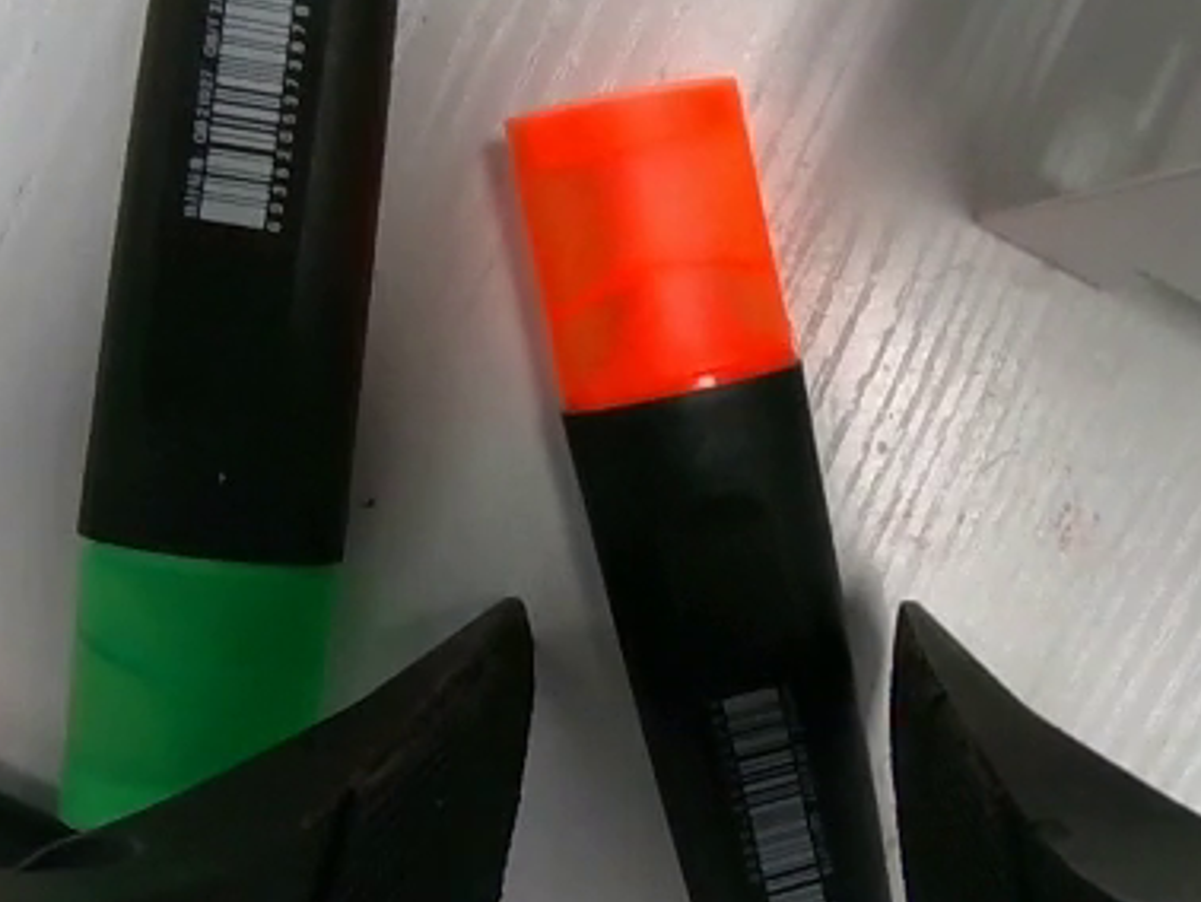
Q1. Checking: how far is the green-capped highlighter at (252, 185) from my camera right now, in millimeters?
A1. 127 millimeters

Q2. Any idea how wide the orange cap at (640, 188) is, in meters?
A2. 0.026 meters

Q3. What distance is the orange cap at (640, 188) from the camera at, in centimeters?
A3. 13.1 centimeters

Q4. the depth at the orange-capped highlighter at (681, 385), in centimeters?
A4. 13.3 centimeters

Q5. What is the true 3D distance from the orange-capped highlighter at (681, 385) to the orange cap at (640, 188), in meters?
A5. 0.021 meters

